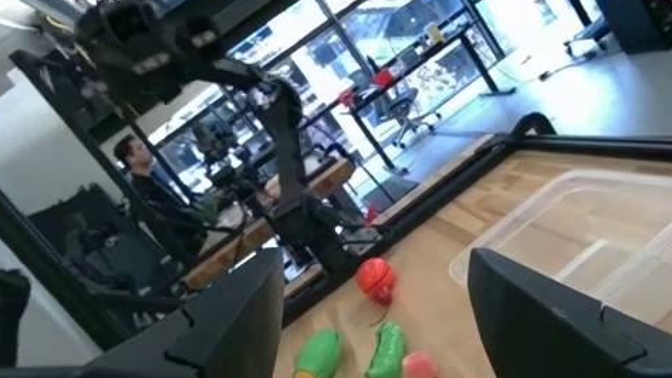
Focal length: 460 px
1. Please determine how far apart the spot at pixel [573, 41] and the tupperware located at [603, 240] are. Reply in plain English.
3.85m
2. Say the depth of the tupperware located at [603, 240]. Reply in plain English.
Around 0.44m.
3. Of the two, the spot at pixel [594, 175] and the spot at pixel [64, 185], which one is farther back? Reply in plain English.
I think the spot at pixel [64, 185].
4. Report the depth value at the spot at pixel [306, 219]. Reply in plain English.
Estimated at 0.75m.
